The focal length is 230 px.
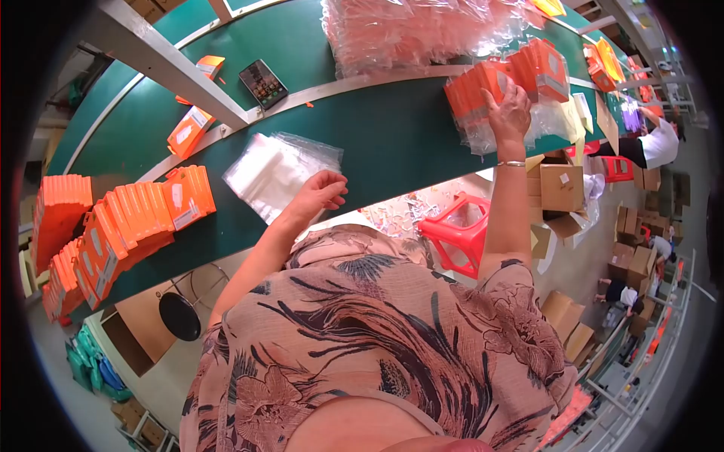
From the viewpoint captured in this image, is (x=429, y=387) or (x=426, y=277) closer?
(x=429, y=387)

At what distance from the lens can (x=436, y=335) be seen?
0.19m

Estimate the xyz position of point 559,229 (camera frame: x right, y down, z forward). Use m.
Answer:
(2.034, -0.019, 1.893)

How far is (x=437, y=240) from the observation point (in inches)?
55.01

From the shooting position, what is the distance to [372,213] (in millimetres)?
1457

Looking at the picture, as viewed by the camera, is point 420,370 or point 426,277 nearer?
point 420,370

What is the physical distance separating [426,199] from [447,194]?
0.17 m

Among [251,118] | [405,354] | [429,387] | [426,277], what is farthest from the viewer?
[251,118]

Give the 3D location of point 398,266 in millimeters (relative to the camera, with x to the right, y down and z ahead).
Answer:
(30, 38, 253)

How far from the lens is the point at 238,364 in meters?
0.17

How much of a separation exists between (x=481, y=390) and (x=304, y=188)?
0.38 meters

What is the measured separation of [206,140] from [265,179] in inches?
8.97

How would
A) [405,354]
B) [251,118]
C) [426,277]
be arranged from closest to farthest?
[405,354], [426,277], [251,118]

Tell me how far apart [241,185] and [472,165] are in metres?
0.84

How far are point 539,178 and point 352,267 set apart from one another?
1.65 meters

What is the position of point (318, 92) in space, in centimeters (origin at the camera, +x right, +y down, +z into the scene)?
(-13.4, -35.4, 50.0)

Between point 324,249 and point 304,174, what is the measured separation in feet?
0.79

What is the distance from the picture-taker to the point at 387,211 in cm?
147.5

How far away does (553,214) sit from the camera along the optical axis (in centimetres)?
166.6

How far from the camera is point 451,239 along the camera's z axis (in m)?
1.22

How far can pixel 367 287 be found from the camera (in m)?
0.22

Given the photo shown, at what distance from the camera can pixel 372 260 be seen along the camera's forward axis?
26.4 cm
